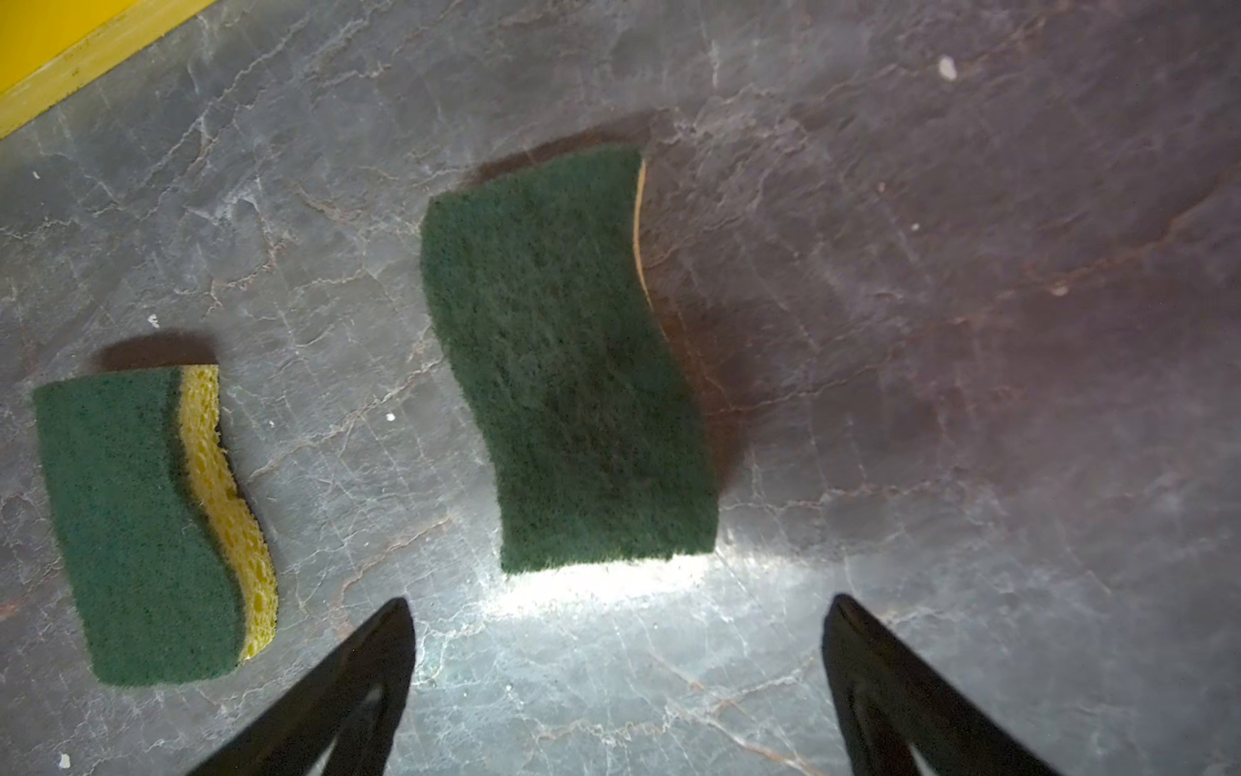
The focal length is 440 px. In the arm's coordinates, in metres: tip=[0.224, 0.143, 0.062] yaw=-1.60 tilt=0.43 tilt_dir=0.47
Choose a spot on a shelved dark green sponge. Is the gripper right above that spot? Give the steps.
Shelved dark green sponge: at (575, 386)
Going straight down, the gripper lands at: (638, 560)
Offset right in the image ≈ -0.018 m
Offset up in the image ≈ 0.045 m
Image right, in the arm's axes = (cos(yaw), sin(yaw)) = (cos(-1.60), sin(-1.60)) = (-0.029, -1.000)
Image up, in the arm's axes = (-sin(yaw), cos(yaw)) = (1.000, -0.029)
Move = offset right × image right + offset up × image up = -0.018 × (-0.029, -1.000) + 0.045 × (1.000, -0.029) = (0.046, 0.017) m
Target = tip + move = (0.224, 0.143) + (0.046, 0.017) = (0.270, 0.160) m
Length of the move = √(0.046² + 0.017²) = 0.049 m
Lined up (within 0.02 m)? 0.049 ≥ 0.02, so no
